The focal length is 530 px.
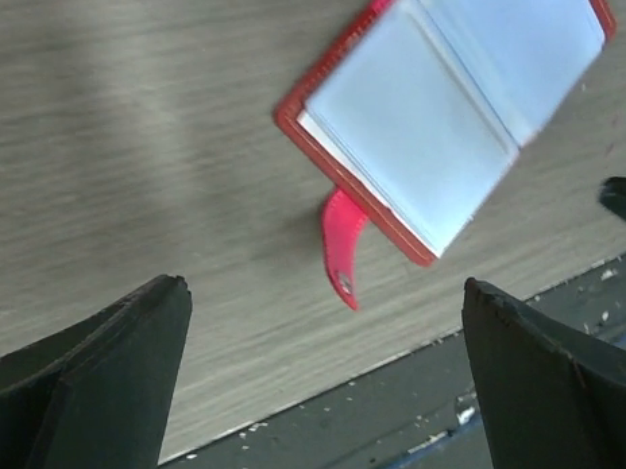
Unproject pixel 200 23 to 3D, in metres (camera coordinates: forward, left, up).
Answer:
(0.181, 0.038, 0.072)

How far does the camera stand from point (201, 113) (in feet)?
0.620

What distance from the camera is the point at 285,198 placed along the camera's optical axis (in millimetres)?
211

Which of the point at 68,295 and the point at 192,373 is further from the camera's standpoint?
the point at 192,373

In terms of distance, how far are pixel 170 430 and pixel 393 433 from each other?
114 millimetres

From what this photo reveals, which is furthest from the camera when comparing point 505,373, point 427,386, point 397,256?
point 427,386

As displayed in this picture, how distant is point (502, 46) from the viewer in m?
0.226

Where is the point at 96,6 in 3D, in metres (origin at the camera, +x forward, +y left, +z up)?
(0.167, 0.068, 0.072)

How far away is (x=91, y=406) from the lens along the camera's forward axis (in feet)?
0.290

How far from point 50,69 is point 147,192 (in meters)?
0.049

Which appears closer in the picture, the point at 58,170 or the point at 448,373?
the point at 58,170

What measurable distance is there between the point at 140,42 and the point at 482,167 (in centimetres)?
15.2

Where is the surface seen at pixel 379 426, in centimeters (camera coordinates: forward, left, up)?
(26.5, -3.4, -9.6)

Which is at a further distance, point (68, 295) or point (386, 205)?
point (386, 205)

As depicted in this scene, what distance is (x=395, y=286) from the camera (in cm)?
24.7

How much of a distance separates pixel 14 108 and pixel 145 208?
50mm

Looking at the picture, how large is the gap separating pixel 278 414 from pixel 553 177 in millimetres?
183

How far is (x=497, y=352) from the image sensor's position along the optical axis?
114 mm

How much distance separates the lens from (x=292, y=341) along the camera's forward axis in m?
0.230

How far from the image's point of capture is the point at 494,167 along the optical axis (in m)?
0.242

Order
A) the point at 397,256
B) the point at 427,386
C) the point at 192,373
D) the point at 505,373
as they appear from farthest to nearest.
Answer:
the point at 427,386 → the point at 397,256 → the point at 192,373 → the point at 505,373

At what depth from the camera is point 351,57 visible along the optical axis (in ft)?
0.658

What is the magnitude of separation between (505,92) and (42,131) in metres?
0.186
